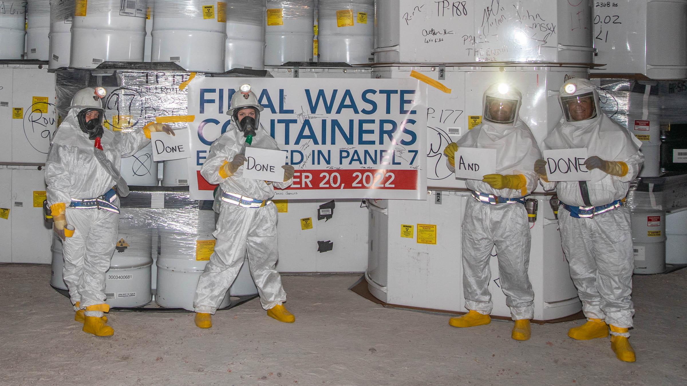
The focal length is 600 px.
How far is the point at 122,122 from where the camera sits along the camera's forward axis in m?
4.69

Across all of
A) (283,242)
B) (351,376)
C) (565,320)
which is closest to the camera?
(351,376)

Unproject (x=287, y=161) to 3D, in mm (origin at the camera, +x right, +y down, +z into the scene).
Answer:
(-455, -256, 4812)

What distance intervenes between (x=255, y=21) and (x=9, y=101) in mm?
2677

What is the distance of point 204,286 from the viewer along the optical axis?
4473mm

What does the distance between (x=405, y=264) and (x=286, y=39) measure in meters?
2.66

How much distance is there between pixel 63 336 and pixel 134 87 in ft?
6.35

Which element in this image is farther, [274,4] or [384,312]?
[274,4]

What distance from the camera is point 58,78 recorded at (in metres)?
4.75

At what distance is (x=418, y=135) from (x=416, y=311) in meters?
1.44

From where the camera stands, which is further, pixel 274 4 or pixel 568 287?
pixel 274 4

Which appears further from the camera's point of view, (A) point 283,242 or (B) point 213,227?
(A) point 283,242

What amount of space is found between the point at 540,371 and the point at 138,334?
9.17ft

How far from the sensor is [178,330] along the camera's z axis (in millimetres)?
4406

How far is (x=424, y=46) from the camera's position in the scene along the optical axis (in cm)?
468

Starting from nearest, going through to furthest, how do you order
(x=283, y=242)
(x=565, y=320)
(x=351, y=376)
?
(x=351, y=376)
(x=565, y=320)
(x=283, y=242)

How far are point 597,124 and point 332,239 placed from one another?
279 centimetres

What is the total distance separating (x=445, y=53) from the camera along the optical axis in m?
4.64

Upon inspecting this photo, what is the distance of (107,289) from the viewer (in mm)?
4746

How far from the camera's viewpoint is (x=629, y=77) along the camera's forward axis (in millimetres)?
5703

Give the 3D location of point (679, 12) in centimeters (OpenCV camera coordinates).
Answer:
(334, -180, 592)

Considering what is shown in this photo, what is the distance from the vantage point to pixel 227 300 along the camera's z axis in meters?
4.90

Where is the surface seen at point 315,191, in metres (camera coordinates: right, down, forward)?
(-0.23, -0.01, 4.88)
